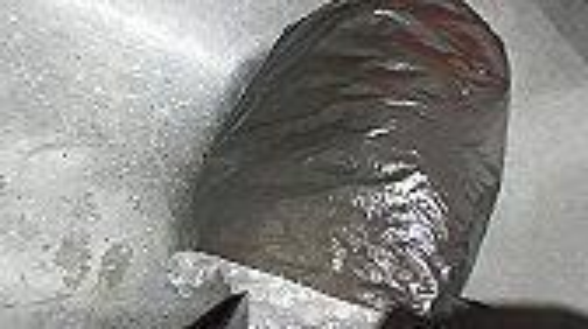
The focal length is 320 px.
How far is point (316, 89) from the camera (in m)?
0.243
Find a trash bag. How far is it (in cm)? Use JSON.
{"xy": [348, 187], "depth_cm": 19.6}
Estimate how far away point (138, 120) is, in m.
0.329
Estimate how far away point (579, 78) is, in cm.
83.9
